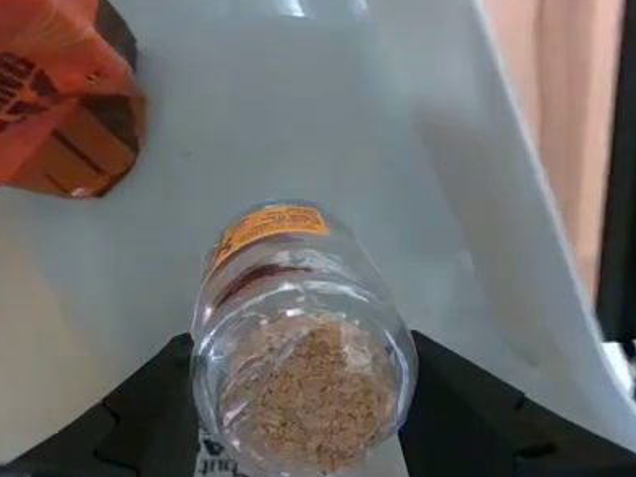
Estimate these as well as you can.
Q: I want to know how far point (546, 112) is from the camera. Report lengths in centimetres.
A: about 16.0 cm
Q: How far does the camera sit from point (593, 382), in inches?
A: about 6.8 in
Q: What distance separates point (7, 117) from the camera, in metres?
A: about 0.096 m
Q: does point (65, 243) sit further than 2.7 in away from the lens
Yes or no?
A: yes
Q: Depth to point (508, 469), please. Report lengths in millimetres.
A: about 64 mm
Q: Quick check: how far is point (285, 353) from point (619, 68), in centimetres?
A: about 13.5 cm
